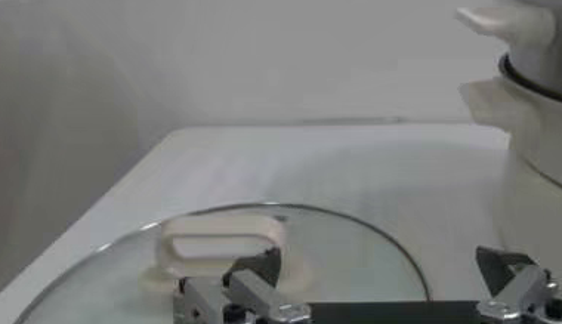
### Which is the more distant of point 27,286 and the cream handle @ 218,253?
point 27,286

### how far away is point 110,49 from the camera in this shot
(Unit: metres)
0.707m

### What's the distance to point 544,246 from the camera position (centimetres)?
30.5cm

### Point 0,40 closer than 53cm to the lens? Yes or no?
no

